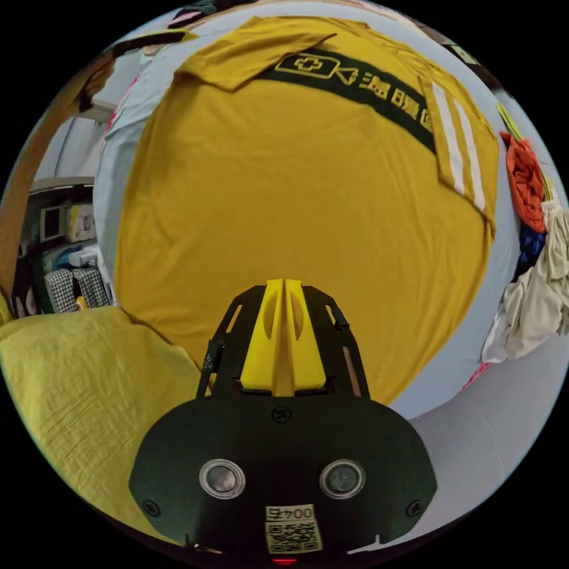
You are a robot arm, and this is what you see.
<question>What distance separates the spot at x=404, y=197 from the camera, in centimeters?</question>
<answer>24.6</answer>
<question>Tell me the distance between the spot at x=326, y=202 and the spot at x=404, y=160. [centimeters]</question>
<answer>21.2</answer>
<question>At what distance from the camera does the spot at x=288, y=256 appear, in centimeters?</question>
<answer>29.0</answer>
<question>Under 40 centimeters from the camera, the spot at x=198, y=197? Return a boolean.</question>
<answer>true</answer>
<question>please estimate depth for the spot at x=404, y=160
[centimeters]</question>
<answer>22.5</answer>
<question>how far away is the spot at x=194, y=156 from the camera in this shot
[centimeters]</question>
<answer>21.9</answer>
